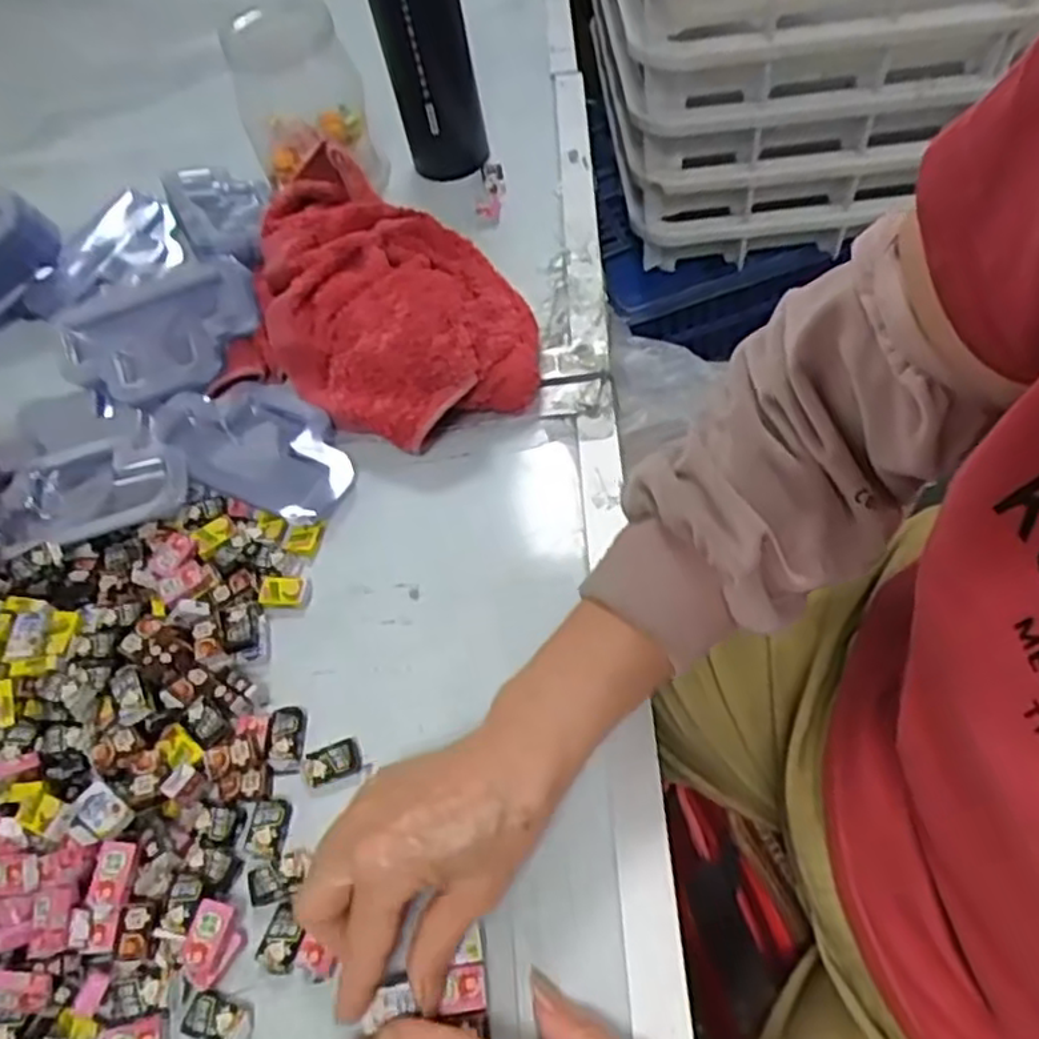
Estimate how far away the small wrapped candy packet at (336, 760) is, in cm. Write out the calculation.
Edge pixels: (303, 775), (361, 753)
Physical size ≈ 3.1 cm
Size in the image = sqrt((361 - 303)^2 + (775 - 753)^2) = 62 px
Focal length ≈ 820 px
Distance = focal length * physical size / size in the image = 820 * 3.1 / 62 = 41.0 cm
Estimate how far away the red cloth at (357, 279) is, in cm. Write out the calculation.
Edge pixels: (255, 272), (539, 358)
Physical size ≈ 20.0 cm
Size in the image = sqrt((539 - 255)^2 + (358 - 272)^2) = 297 px
Distance = focal length * physical size / size in the image = 820 * 20.0 / 297 = 55.2 cm
